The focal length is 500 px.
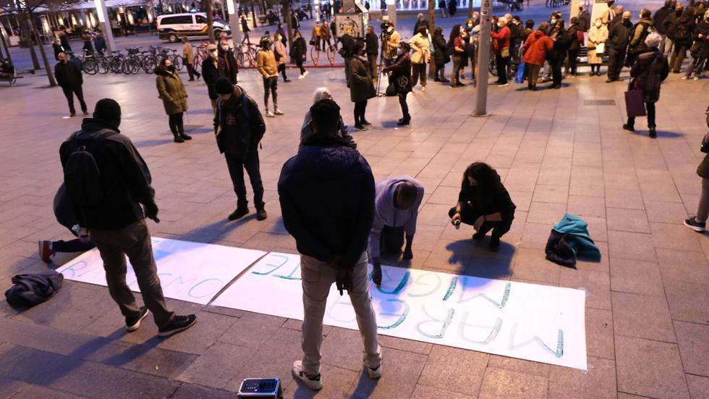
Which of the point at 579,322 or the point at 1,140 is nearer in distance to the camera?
the point at 579,322

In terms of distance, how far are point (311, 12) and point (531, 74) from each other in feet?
140

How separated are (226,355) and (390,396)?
136 centimetres

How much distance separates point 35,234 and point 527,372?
6.12m

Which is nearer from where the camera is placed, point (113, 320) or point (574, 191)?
point (113, 320)

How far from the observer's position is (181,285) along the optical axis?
506 cm

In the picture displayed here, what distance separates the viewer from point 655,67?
28.0 feet

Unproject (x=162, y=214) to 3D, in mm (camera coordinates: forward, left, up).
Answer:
(6880, 2634, -211)

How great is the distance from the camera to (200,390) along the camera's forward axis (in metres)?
3.33

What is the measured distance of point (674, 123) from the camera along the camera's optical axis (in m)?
9.62

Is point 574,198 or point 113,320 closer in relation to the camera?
point 113,320

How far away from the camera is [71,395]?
3274 millimetres

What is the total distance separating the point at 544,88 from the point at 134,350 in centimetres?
1285

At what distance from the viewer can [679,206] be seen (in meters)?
6.05

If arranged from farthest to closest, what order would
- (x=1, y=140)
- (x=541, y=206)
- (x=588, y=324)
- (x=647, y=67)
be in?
(x=1, y=140) > (x=647, y=67) > (x=541, y=206) > (x=588, y=324)

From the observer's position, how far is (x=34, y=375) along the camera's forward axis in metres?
3.64

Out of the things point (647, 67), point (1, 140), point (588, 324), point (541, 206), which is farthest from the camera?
point (1, 140)

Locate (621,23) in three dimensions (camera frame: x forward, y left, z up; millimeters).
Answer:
(13178, -6998, 4593)

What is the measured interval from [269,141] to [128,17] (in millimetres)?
50849

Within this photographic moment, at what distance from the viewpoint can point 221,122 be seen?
621cm

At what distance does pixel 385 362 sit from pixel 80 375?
7.26 feet

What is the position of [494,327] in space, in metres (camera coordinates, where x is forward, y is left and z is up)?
(4.07, -1.15, -1.05)

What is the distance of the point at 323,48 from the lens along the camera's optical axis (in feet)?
86.5
